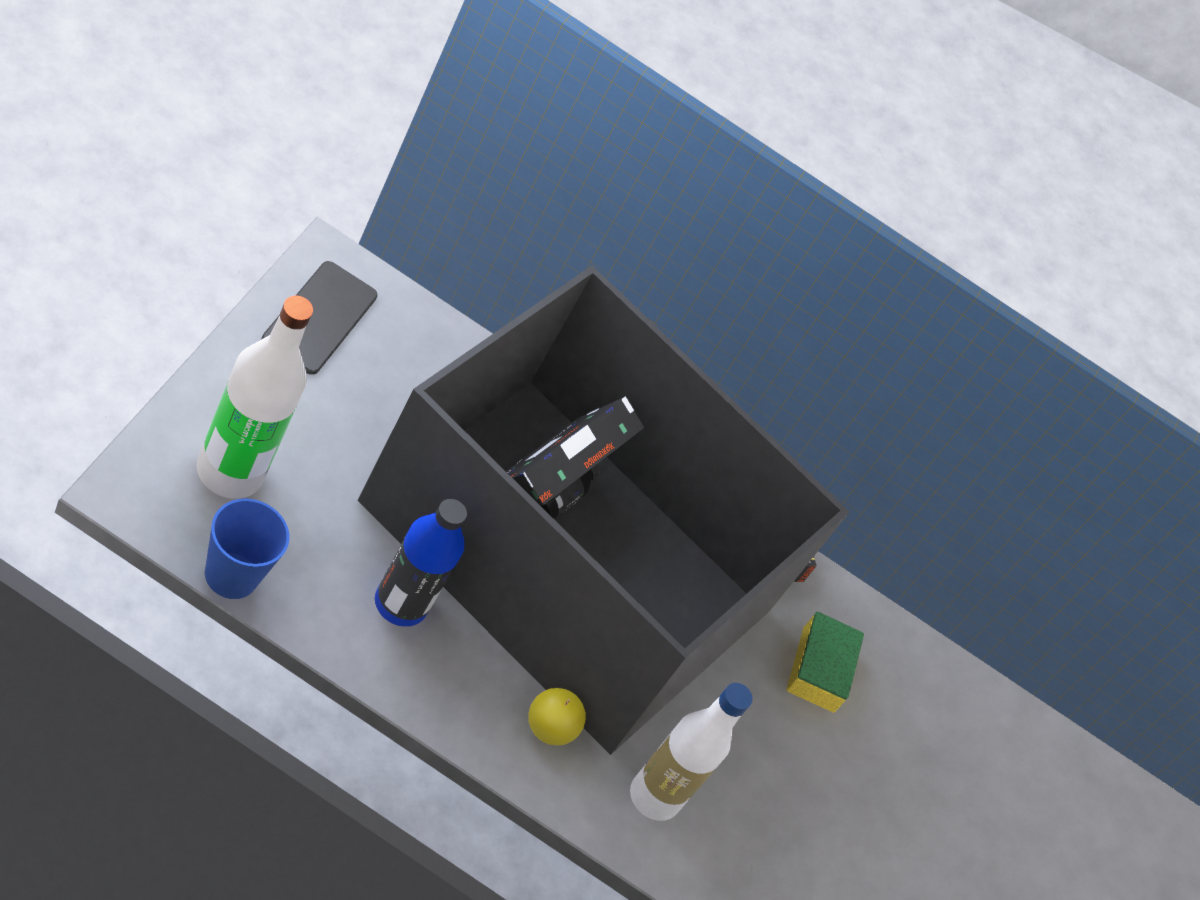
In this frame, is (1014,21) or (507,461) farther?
(1014,21)

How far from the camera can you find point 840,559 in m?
3.288

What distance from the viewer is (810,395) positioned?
10.204 ft

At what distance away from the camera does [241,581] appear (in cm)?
248.7

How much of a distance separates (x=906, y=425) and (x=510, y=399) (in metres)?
0.565

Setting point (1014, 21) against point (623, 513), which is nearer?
point (623, 513)

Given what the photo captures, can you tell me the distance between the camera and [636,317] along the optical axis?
8.715 feet

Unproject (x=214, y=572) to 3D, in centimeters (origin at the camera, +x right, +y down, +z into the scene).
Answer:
(-40.4, 12.8, 249.4)

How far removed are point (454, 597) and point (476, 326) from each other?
0.386 metres

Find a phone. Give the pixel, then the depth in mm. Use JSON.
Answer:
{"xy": [331, 312], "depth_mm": 2779}

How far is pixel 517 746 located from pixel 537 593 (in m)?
0.169

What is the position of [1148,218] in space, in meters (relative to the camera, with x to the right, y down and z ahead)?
(1.120, -0.473, 4.864)

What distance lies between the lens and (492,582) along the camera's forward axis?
8.421 ft

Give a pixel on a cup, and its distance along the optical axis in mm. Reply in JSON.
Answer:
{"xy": [244, 546], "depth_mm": 2546}

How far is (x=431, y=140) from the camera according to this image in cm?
312.1

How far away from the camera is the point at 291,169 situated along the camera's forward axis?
412.9 centimetres

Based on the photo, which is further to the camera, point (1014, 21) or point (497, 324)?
point (1014, 21)

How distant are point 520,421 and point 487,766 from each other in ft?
1.504

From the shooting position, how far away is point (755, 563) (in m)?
2.733
